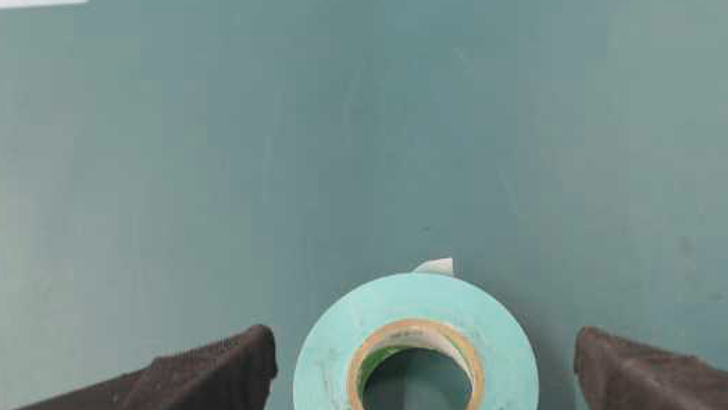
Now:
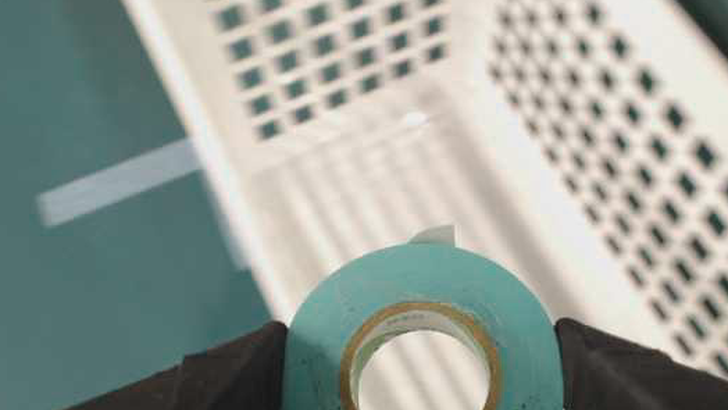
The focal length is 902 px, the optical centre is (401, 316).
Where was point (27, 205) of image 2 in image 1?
out of view
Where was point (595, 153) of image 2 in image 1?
out of view
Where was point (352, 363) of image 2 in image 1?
moved
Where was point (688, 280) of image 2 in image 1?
out of view
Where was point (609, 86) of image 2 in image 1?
out of view
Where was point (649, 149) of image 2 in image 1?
out of view
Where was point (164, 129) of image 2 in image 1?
out of view
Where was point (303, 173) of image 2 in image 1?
out of view
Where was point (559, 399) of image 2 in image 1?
moved
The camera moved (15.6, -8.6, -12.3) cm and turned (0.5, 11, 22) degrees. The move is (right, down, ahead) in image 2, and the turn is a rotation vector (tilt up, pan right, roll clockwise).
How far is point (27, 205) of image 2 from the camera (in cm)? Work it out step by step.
Same point in image 1: out of view, so can't triangulate
Depth by eye ≈ 39.5 cm
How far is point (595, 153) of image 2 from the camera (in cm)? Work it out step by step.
Same point in image 1: out of view, so can't triangulate
Depth by eye ≈ 32.7 cm
